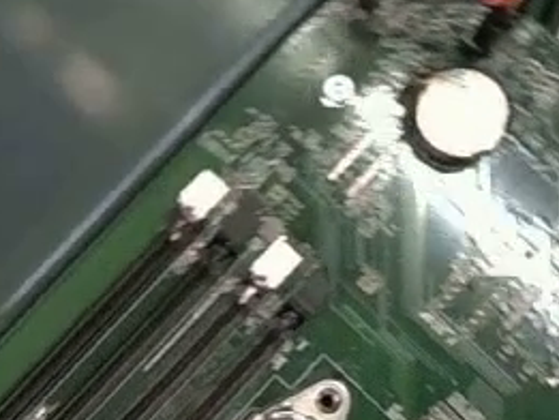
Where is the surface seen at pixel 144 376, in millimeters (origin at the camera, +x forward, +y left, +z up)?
(183, 30, -36)

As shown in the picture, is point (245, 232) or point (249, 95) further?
point (249, 95)

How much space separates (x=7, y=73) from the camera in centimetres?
10.2

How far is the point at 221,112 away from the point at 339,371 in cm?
6.4

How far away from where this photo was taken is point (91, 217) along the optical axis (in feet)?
0.600

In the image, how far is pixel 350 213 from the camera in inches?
7.66

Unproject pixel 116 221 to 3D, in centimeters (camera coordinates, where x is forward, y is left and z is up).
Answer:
(19.0, 3.6, -0.3)

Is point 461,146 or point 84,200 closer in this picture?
point 84,200

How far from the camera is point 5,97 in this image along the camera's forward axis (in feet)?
0.347

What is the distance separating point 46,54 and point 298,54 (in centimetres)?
10.0

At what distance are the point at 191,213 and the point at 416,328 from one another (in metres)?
0.057

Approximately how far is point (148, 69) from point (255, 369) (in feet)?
0.239

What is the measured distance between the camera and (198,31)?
0.496 feet

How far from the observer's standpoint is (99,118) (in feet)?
0.465

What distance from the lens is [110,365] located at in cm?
18.3

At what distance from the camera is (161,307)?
0.185 metres

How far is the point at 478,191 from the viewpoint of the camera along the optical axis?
0.198m

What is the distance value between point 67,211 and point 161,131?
1.09 inches

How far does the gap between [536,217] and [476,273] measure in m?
0.019

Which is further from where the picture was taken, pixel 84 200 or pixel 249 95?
pixel 249 95

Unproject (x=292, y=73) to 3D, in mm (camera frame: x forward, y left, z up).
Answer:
(199, -3, 30)
